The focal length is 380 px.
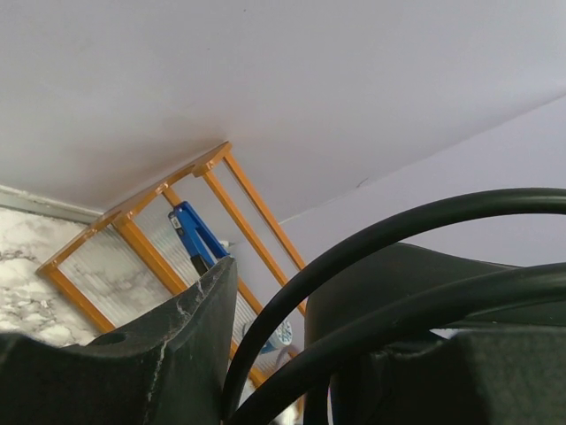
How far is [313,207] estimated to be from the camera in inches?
39.73

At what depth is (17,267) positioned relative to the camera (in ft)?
1.87

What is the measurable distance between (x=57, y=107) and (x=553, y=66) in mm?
774

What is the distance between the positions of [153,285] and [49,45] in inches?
19.17

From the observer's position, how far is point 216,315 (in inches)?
4.19

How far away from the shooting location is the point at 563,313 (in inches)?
2.77

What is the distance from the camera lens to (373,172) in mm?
886

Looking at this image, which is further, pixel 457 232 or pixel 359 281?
pixel 457 232

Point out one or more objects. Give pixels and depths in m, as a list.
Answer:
- orange wooden rack (143, 230): 0.611 m

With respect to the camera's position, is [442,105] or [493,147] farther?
[493,147]

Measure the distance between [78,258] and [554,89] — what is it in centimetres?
93.5

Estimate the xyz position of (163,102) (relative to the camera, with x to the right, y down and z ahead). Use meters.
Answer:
(-0.158, -0.145, 0.514)

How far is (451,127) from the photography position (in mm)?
769

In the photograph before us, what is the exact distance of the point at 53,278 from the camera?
1.927ft

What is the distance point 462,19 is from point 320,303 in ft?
1.72

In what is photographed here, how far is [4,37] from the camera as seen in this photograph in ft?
1.27

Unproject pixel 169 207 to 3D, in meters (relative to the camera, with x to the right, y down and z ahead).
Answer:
(-0.196, -0.008, 0.674)

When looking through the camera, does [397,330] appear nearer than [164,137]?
Yes
